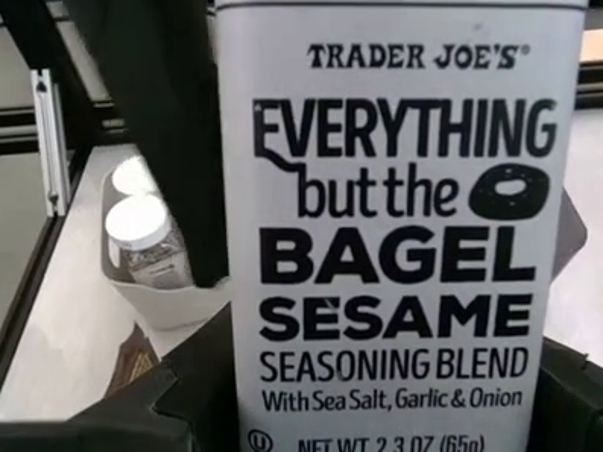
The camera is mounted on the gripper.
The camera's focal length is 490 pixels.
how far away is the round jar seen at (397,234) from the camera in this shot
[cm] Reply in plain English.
6.6 cm from the camera.
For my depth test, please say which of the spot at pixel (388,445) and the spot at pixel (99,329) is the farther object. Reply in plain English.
I think the spot at pixel (99,329).
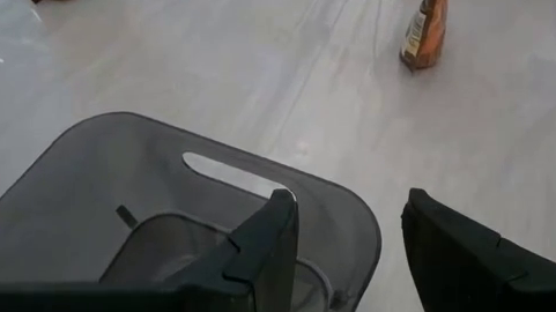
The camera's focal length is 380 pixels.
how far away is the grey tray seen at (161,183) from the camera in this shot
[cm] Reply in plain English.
20.2 cm from the camera.
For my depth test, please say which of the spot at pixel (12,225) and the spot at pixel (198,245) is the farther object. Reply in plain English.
I think the spot at pixel (198,245).
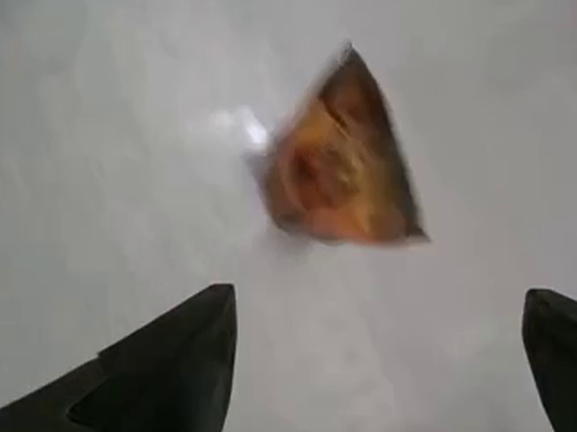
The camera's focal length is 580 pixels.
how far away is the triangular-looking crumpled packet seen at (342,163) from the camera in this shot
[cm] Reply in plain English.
25.5 cm from the camera.
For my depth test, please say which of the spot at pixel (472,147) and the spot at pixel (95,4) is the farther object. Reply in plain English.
I think the spot at pixel (472,147).
